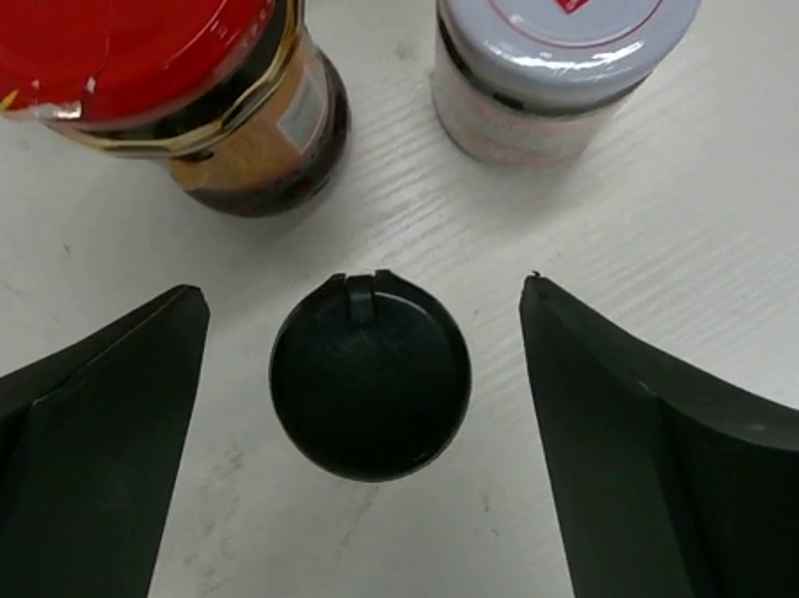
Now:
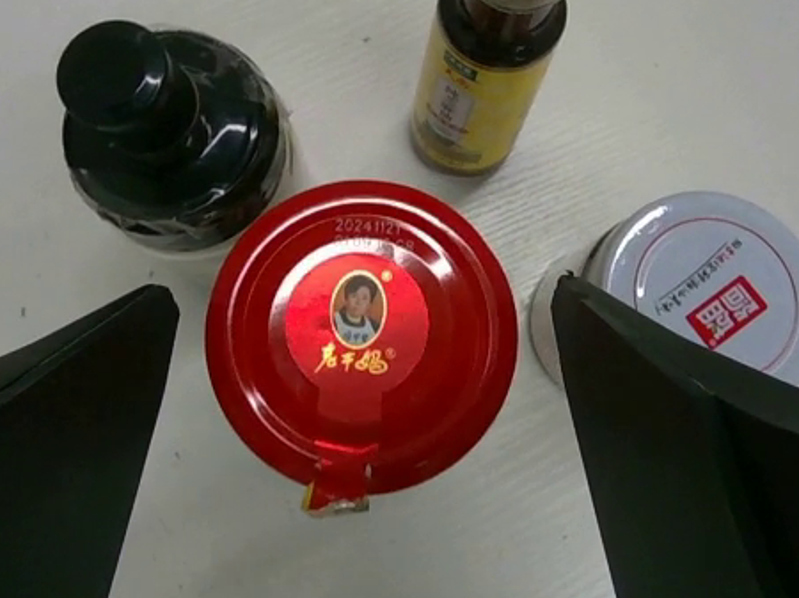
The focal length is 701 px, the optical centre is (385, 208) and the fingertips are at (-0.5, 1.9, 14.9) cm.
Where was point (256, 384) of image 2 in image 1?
out of view
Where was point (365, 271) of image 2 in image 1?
out of view
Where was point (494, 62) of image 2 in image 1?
out of view
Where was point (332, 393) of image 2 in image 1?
[55, 9]
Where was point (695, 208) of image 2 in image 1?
out of view
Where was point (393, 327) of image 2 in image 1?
out of view
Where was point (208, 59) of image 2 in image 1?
out of view
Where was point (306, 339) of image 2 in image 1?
out of view
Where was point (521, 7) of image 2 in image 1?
out of view
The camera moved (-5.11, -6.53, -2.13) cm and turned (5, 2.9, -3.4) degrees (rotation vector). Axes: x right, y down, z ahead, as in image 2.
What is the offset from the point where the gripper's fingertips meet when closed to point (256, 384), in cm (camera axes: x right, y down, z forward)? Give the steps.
Match in image 1: out of view, so can't triangulate
Estimated depth ≈ 14.3 cm
Right of the camera = (x - centre x) · depth / focal length = (256 - 385) · 14.3 / 701 = -2.6 cm
Down from the camera = (y - centre y) · depth / focal length = (384 - 208) · 14.3 / 701 = 3.6 cm
Offset = (right, down, depth) - fingertips = (-2.6, 3.6, 14.3) - (-0.5, 1.9, 14.9) = (-2.1, 1.7, -0.6) cm
Between the fingers? maybe
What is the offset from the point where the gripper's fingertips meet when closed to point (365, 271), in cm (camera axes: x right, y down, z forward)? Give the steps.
Match in image 1: out of view, so can't triangulate
Estimated depth ≈ 14.8 cm
Right of the camera = (x - centre x) · depth / focal length = (365 - 385) · 14.8 / 701 = -0.4 cm
Down from the camera = (y - centre y) · depth / focal length = (271 - 208) · 14.8 / 701 = 1.3 cm
Offset = (right, down, depth) - fingertips = (-0.4, 1.3, 14.8) - (-0.5, 1.9, 14.9) = (0.1, -0.6, -0.1) cm
Between the fingers? yes
